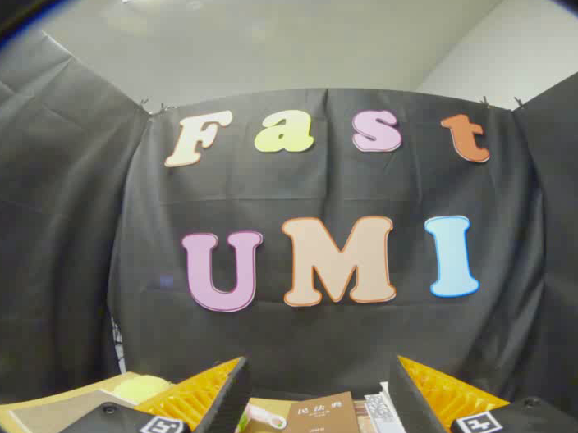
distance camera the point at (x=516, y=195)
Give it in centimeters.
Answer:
75 cm.
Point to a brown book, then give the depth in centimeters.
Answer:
(x=320, y=427), 38 cm
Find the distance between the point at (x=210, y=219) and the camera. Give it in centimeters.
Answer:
98 cm.
